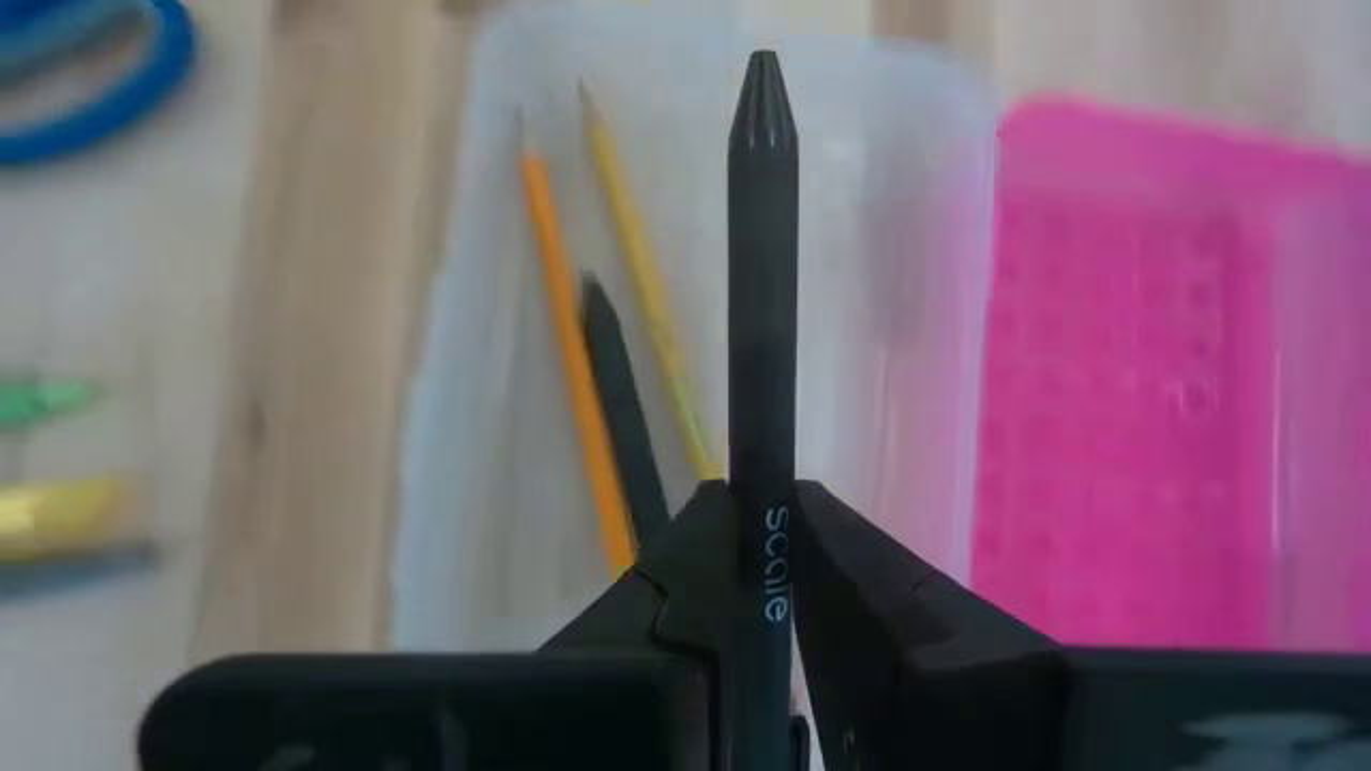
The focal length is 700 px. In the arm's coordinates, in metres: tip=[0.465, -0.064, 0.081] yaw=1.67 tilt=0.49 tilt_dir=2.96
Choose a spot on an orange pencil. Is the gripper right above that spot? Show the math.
Orange pencil: pixel (596, 450)
Where the gripper would land: (677, 491)
Error right in the image ≈ -0.023 m
Error up in the image ≈ 0.011 m
Image right, in the arm's axes = (cos(yaw), sin(yaw)) = (cos(1.67), sin(1.67)) = (-0.099, 0.995)
Image up, in the arm's axes = (-sin(yaw), cos(yaw)) = (-0.995, -0.099)
Move = error right · image right + error up · image up = -0.023 · (-0.099, 0.995) + 0.011 · (-0.995, -0.099) = (-0.009, -0.024) m
New position = tip + move = (0.465, -0.064) + (-0.009, -0.024) = (0.456, -0.088) m
Distance to move = √((-0.009)² + (-0.024)²) = 0.026 m
Lined up (within 0.02 m)? 0.026 ≥ 0.02, so no
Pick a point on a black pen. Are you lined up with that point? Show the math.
Black pen: pixel (763, 146)
Where the gripper would land: (677, 491)
Error right in the image ≈ -0.005 m (as if seen from straight overhead; perspective puts the point's pixel right of the landing spot)
Error up in the image ≈ 0.046 m
Image right, in the arm's axes = (cos(yaw), sin(yaw)) = (cos(1.67), sin(1.67)) = (-0.099, 0.995)
Image up, in the arm's axes = (-sin(yaw), cos(yaw)) = (-0.995, -0.099)
Move = error right · image right + error up · image up = -0.005 · (-0.099, 0.995) + 0.046 · (-0.995, -0.099) = (-0.045, -0.010) m
New position = tip + move = (0.465, -0.064) + (-0.045, -0.010) = (0.420, -0.074) m
Distance to move = √((-0.045)² + (-0.010)²) = 0.046 m
Lined up (within 0.02 m)? 0.046 ≥ 0.02, so no
